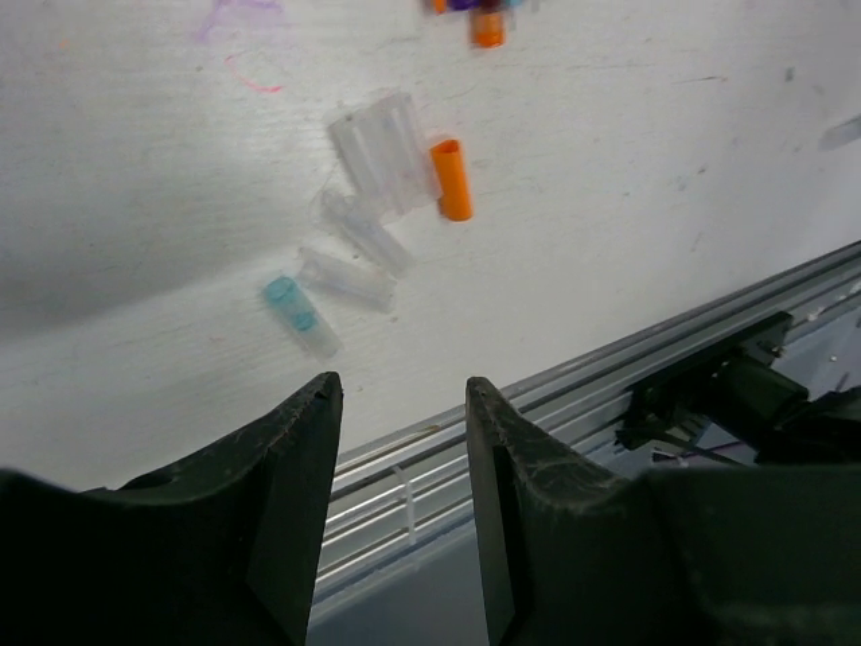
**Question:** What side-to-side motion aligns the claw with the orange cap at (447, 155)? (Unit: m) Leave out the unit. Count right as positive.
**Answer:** 0.015

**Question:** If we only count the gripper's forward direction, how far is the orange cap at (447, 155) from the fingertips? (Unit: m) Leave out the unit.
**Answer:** 0.093

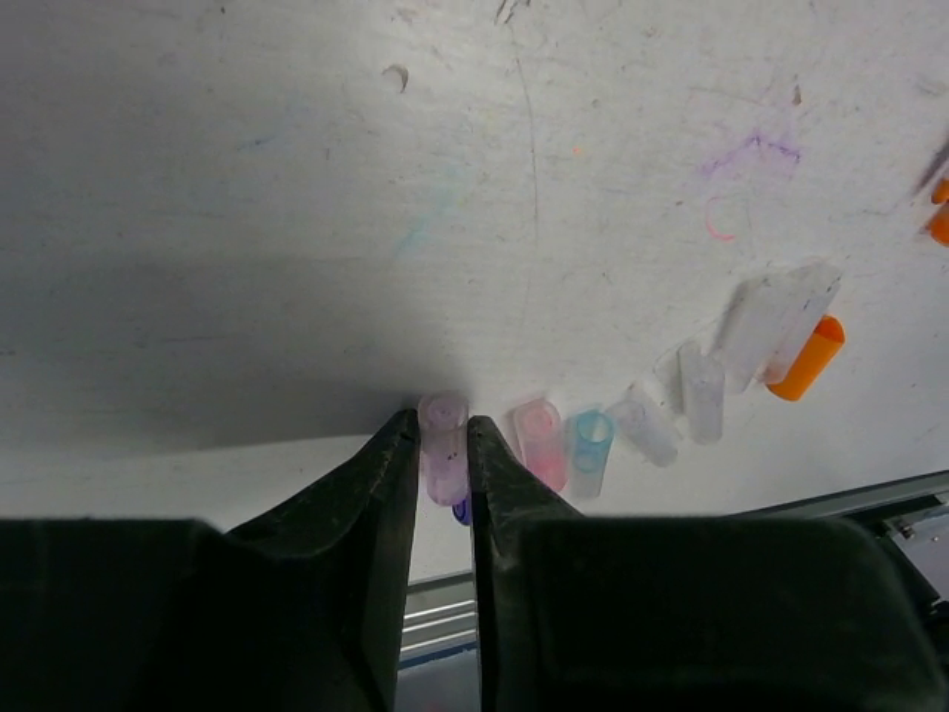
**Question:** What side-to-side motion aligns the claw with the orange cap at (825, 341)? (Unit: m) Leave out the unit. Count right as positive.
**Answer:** 0.116

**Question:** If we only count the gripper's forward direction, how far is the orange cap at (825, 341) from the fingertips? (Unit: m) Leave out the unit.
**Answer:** 0.036

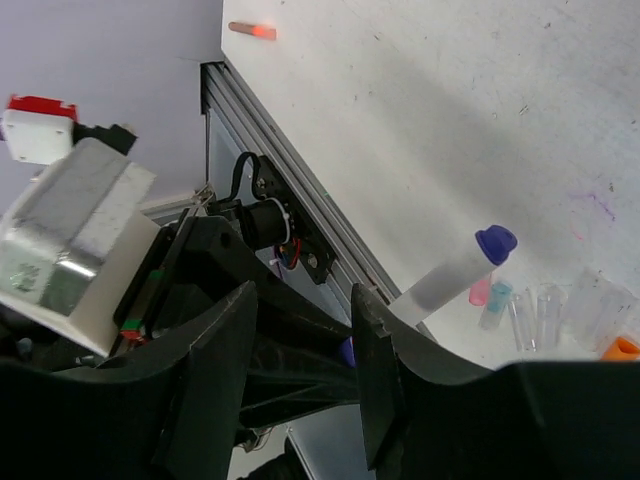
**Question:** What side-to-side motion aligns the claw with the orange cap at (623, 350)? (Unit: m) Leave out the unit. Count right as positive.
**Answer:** 0.177

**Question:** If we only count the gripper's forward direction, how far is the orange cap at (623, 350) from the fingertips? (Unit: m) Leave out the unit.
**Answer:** 0.012

